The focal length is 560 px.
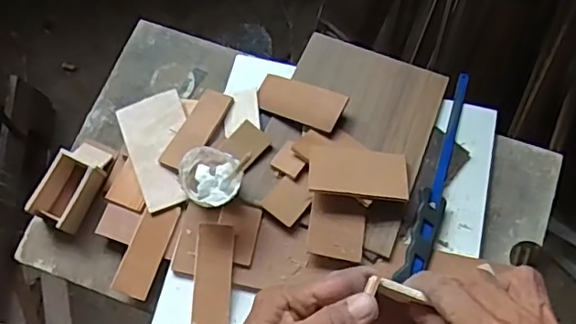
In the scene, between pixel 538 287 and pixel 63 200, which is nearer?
pixel 538 287

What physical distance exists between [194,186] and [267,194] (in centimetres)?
8.4

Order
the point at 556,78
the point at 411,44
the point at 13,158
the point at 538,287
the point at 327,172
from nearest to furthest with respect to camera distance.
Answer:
the point at 538,287
the point at 327,172
the point at 556,78
the point at 13,158
the point at 411,44

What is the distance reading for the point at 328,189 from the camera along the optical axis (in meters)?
0.612

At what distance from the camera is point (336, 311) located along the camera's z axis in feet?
1.077

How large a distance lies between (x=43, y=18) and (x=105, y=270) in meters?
0.961

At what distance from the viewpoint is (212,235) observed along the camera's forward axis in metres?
0.614

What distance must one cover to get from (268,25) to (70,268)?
0.861 metres

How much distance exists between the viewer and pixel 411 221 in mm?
630

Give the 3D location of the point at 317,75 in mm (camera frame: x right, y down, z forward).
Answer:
(37, -108, 697)

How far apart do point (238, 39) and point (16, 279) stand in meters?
0.721

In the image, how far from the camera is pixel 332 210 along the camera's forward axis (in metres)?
0.619

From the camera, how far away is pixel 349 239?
61.3 cm

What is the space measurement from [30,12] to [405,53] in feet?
3.010

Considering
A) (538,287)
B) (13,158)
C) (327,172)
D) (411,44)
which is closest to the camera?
(538,287)

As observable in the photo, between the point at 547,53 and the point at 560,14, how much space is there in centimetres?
7.3

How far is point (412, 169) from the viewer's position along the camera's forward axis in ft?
2.135

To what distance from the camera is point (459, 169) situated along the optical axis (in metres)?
0.659

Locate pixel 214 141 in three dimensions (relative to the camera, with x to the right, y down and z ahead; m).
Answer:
(-0.087, -0.025, 0.665)

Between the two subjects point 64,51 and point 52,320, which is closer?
point 52,320

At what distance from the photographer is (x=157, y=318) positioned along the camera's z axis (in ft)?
1.986

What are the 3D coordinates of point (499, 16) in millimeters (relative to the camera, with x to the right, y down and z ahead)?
(356, -245, 940)

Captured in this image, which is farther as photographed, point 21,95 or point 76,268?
point 21,95
